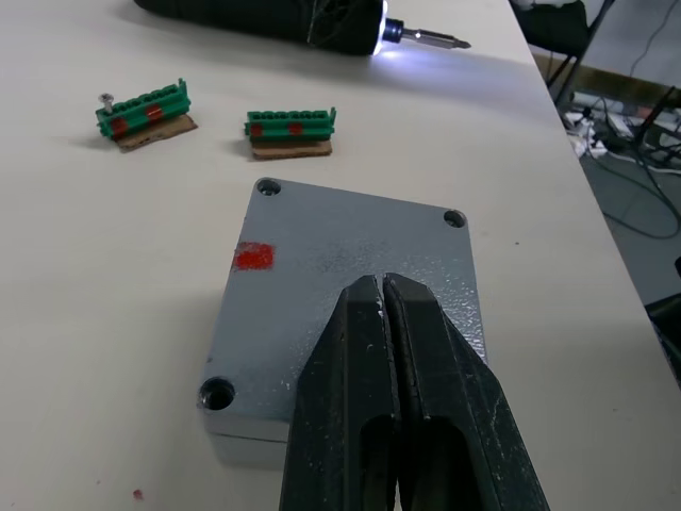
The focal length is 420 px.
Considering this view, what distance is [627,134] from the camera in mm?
1363

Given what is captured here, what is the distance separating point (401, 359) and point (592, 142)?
4.998 feet

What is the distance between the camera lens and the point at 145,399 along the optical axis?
0.13 metres

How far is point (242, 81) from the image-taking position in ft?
0.81

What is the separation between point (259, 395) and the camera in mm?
91

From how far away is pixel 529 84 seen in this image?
30.2 cm

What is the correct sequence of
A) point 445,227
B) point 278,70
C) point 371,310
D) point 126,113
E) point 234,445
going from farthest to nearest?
point 278,70, point 126,113, point 445,227, point 234,445, point 371,310

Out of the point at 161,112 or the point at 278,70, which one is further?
the point at 278,70

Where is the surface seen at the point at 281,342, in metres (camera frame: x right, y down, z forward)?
(-0.014, 0.021, 0.100)

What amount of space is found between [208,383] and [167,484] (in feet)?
0.16

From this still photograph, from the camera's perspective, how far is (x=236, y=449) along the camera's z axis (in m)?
0.11

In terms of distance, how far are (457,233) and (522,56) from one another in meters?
0.27

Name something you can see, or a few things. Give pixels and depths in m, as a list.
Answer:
- lid (351, 267): 0.116 m

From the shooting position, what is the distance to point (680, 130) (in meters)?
1.41

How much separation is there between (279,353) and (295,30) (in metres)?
0.24

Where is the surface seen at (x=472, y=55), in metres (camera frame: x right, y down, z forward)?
(0.099, -0.150, 0.311)

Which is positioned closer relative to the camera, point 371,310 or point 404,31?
point 371,310

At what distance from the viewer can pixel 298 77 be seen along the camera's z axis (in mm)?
257
